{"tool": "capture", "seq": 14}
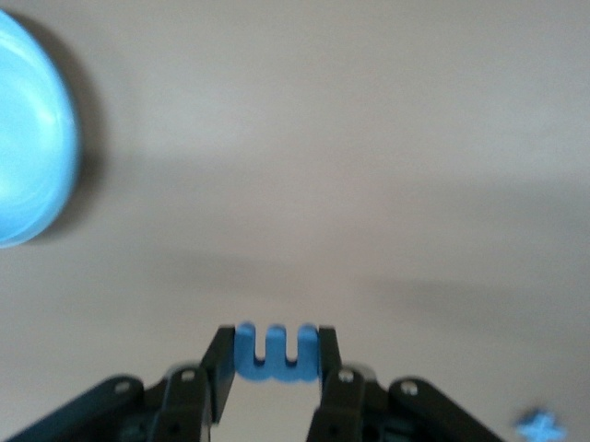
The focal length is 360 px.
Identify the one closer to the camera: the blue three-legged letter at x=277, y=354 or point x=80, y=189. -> That's the blue three-legged letter at x=277, y=354.
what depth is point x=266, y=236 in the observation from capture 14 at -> Roughly 0.291m from the viewpoint.
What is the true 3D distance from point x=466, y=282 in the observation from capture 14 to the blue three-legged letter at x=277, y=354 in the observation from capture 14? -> I'd say 0.183m.
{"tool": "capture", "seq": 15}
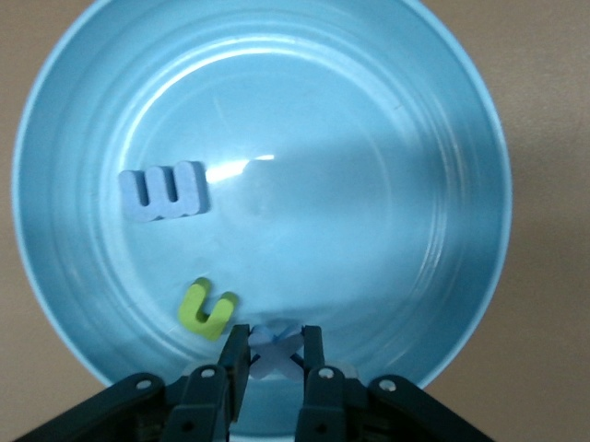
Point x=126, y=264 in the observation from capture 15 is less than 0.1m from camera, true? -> no
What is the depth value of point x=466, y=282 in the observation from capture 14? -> That's 0.272m.
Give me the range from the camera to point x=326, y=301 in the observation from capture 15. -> Roughly 0.167m.
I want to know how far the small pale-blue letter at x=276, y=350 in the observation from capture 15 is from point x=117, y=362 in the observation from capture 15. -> Around 0.077m, point to point.
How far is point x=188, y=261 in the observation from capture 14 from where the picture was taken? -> I'd say 0.307m.
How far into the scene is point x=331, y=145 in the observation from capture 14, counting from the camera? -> 0.268m from the camera.
